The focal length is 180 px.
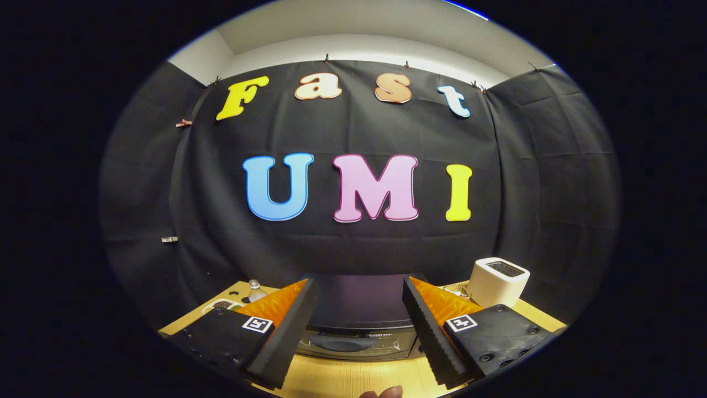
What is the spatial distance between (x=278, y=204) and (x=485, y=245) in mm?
1057

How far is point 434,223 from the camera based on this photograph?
0.76m

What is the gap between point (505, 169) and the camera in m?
0.78

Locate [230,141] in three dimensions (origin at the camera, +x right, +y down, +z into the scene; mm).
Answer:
(-649, -375, 690)

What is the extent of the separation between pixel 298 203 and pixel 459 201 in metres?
0.73

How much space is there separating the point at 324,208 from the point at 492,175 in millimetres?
922

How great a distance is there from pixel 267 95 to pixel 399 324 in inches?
45.92

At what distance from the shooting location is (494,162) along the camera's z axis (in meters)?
0.81

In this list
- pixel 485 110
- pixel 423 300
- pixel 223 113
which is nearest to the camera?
pixel 423 300

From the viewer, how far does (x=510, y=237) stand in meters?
0.74

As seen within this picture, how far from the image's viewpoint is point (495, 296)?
36.2 cm

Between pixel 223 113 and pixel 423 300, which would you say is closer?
pixel 423 300

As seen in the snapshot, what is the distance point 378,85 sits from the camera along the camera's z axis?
759mm

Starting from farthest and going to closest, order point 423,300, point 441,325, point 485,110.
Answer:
point 485,110
point 423,300
point 441,325

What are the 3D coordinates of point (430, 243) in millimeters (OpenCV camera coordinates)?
(322, 190, 751)

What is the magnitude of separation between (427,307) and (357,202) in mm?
656

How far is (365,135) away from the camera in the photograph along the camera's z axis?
745 mm

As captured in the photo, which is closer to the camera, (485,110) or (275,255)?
(275,255)

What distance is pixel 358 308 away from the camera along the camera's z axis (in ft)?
0.89

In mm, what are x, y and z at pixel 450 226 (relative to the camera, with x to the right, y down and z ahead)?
(430, 110, 763)

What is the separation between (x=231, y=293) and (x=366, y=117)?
1045mm

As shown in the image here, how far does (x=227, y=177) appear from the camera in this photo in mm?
690

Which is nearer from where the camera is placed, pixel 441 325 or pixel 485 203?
pixel 441 325
